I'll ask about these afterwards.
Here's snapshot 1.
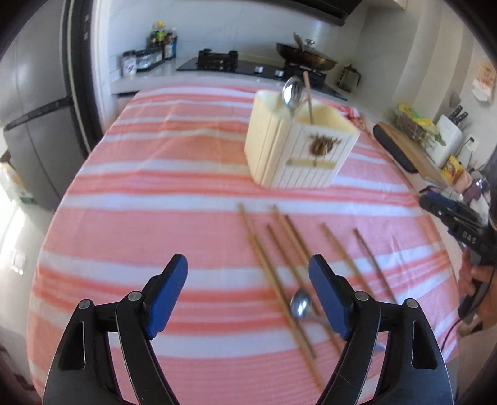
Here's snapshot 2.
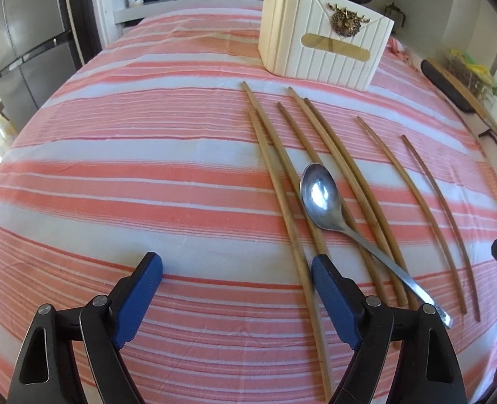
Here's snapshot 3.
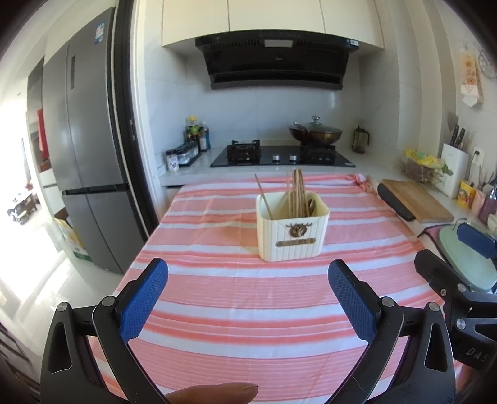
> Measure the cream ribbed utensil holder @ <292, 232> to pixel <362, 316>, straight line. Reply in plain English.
The segment joining the cream ribbed utensil holder @ <292, 232> and pixel <362, 316> has a length of 34.0 cm.
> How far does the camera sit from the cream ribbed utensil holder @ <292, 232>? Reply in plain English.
Seen from the camera, the cream ribbed utensil holder @ <292, 232> lies at a depth of 40.1 cm.
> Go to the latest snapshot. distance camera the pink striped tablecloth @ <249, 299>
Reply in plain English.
The z-distance from the camera to the pink striped tablecloth @ <249, 299> is 35.9 cm.
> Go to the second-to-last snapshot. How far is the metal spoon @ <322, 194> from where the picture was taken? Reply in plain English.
The metal spoon @ <322, 194> has a depth from the camera of 12.2 cm.
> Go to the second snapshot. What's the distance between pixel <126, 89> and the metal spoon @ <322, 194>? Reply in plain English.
The actual distance between pixel <126, 89> and the metal spoon @ <322, 194> is close to 24.0 cm.
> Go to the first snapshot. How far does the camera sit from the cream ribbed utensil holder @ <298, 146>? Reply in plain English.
The z-distance from the camera to the cream ribbed utensil holder @ <298, 146> is 25.0 cm.
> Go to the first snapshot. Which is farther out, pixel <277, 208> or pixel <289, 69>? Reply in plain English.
Out of pixel <277, 208> and pixel <289, 69>, the one further from the camera is pixel <289, 69>.
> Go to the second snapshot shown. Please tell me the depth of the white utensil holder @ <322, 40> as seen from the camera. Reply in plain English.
From the lens, the white utensil holder @ <322, 40> is about 18.9 cm away.
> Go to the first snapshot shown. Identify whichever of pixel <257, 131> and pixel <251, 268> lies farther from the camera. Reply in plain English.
Seen from the camera, of pixel <257, 131> and pixel <251, 268> the further one is pixel <257, 131>.
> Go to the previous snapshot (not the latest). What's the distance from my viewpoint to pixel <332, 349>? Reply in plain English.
The distance from the camera to pixel <332, 349> is 9.4 cm.
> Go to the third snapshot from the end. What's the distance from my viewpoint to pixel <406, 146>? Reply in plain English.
From the lens, pixel <406, 146> is about 46.7 cm away.
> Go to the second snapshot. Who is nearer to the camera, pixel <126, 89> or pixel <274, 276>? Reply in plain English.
Looking at pixel <126, 89> and pixel <274, 276>, the camera sits closer to pixel <274, 276>.
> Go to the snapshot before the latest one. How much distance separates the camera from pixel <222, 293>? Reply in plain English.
The distance between the camera and pixel <222, 293> comes out to 10.8 cm.
